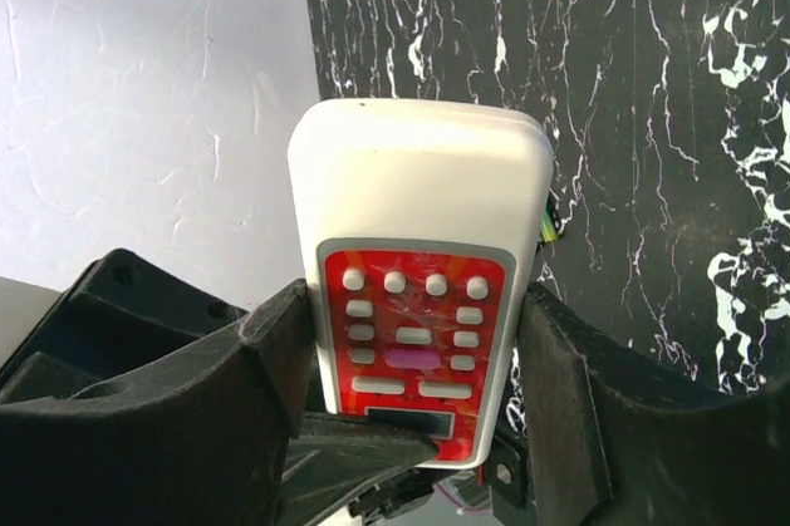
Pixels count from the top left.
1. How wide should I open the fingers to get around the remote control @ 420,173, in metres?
Approximately 0.05 m.
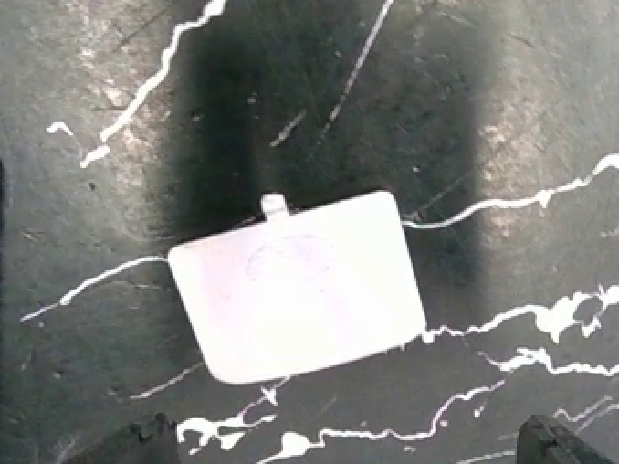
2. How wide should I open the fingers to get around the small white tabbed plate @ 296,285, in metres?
Approximately 0.05 m.
